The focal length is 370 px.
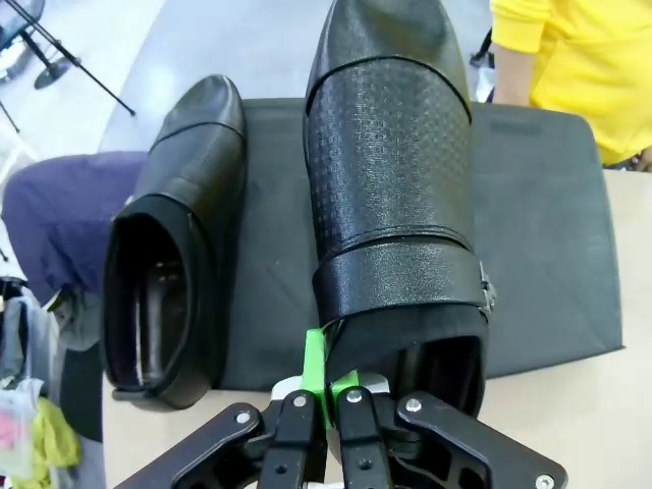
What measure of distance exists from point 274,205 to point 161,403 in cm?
17.3

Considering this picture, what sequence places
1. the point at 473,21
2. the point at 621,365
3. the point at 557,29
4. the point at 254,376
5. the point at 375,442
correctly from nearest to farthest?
the point at 375,442, the point at 254,376, the point at 621,365, the point at 557,29, the point at 473,21

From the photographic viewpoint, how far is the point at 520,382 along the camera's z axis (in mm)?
326

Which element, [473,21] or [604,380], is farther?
[473,21]

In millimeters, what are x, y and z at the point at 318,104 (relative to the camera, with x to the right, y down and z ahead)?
(-4, -57, 135)

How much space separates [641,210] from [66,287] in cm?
116.9

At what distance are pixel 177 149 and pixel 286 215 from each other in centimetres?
10.0

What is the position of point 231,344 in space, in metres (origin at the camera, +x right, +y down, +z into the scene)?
(-0.074, 0.073, 0.274)

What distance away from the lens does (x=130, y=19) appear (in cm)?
206.5

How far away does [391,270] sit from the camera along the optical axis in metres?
0.11

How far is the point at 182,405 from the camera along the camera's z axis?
0.20 m

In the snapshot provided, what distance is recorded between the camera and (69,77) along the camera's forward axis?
187.3cm

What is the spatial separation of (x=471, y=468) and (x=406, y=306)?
0.05m

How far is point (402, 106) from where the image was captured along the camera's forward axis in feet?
0.40

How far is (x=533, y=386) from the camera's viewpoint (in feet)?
1.06

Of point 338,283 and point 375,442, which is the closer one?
point 375,442

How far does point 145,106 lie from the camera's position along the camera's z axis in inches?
66.91

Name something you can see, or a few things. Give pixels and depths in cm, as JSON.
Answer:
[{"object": "black shoe", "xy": [387, 194], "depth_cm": 11.8}, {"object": "stand", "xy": [551, 234], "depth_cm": 29.4}]
